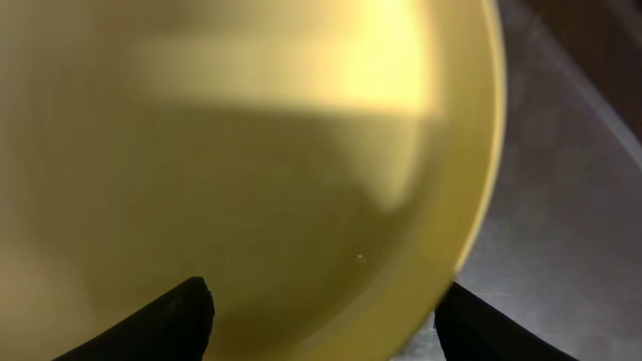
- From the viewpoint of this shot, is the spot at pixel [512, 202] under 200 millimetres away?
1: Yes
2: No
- 1: Yes
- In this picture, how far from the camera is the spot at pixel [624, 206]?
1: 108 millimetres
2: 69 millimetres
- 1: 108 millimetres
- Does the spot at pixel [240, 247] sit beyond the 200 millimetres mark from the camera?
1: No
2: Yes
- 1: No
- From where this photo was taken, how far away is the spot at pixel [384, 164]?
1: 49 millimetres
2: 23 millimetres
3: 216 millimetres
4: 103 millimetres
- 4: 103 millimetres
